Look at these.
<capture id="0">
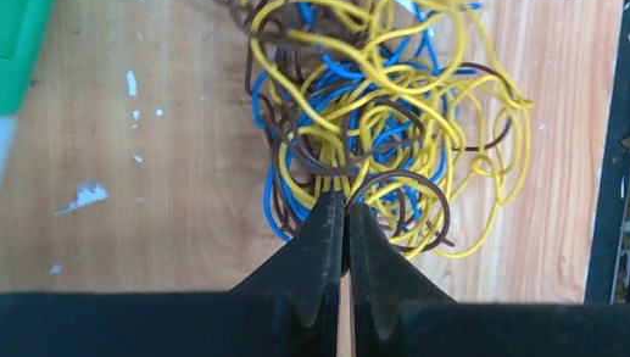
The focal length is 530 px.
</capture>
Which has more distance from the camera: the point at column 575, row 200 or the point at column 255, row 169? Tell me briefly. The point at column 575, row 200, by depth.
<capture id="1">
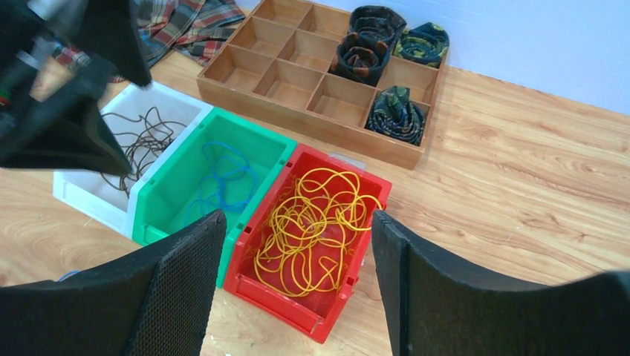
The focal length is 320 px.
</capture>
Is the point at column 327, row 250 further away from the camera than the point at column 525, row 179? no
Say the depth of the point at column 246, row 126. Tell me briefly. Depth: 15.4 inches.
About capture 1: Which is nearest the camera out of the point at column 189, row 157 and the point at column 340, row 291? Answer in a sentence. The nearer one is the point at column 340, row 291.
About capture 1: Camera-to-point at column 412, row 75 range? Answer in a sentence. It's roughly 20.9 inches from the lens.
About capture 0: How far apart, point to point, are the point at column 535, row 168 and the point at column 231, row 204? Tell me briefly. About 5.4 inches apart.
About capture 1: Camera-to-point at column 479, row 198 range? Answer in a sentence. That's 17.7 inches.
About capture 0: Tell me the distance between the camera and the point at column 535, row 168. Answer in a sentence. Its depth is about 9.3 inches.
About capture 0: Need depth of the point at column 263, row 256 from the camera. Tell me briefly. About 8.3 inches.
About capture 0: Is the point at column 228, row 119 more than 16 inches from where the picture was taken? no
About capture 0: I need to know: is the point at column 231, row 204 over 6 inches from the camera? yes
